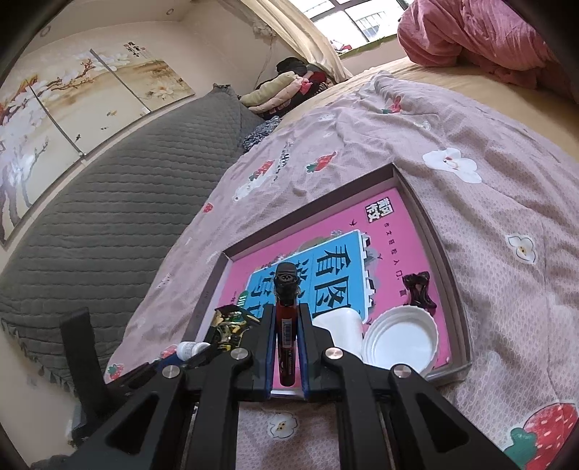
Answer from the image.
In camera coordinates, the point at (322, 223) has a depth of 29 cm.
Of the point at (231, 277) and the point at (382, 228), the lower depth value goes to the point at (382, 228).
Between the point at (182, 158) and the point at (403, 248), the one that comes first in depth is the point at (403, 248).
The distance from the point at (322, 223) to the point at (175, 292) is 37 cm.
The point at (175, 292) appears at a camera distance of 46 cm.
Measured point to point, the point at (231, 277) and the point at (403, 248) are 27 cm apart.
